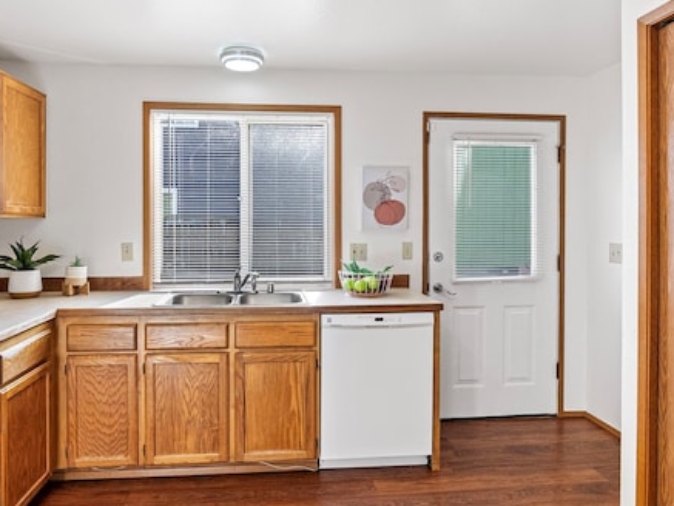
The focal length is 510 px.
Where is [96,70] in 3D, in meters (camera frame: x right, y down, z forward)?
(-1.46, -1.11, 3.02)

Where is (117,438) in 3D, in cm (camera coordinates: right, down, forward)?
(-110, 93, 254)

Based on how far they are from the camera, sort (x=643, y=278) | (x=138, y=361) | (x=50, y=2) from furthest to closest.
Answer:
1. (x=138, y=361)
2. (x=50, y=2)
3. (x=643, y=278)

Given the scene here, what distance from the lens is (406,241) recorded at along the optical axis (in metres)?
3.31

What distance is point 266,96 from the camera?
125 inches

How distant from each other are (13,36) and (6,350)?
5.34ft

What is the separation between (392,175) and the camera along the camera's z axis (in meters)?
3.27

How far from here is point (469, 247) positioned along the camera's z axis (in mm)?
3395

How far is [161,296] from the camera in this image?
2931 millimetres

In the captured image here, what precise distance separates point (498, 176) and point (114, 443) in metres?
2.74

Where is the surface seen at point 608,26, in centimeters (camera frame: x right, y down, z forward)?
(133, -111, 257)

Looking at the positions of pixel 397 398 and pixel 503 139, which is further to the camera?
pixel 503 139

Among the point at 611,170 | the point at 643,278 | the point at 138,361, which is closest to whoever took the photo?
the point at 643,278

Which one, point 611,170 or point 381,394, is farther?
point 611,170

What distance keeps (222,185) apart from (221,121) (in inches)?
15.9

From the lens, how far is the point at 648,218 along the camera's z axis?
1784 mm

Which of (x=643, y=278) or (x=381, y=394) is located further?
(x=381, y=394)

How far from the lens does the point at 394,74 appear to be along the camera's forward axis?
10.7 feet

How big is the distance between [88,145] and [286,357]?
69.5 inches

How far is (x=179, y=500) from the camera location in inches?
95.1

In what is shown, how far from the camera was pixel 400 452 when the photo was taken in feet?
8.98

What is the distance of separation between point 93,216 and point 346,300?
1.62m

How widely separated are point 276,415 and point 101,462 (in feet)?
2.93
